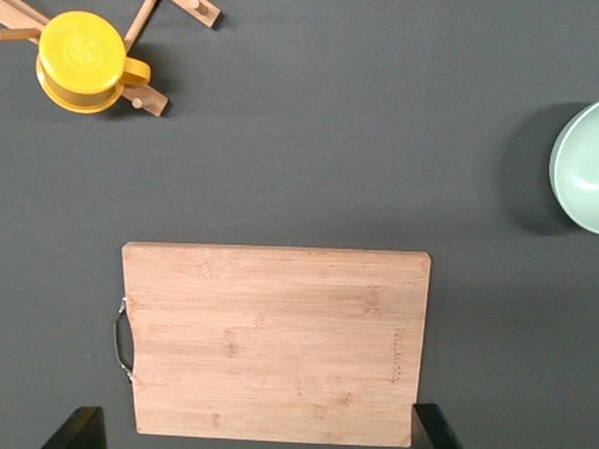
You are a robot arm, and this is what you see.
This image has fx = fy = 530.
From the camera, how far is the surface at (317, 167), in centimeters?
approximately 54.7 cm
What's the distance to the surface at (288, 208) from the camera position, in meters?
approximately 0.559 m
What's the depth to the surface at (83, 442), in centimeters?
approximately 13.2 cm
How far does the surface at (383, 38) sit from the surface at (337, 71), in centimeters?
approximately 5.3 cm
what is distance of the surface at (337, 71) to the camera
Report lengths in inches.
approximately 20.6 in
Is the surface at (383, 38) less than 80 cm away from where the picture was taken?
yes
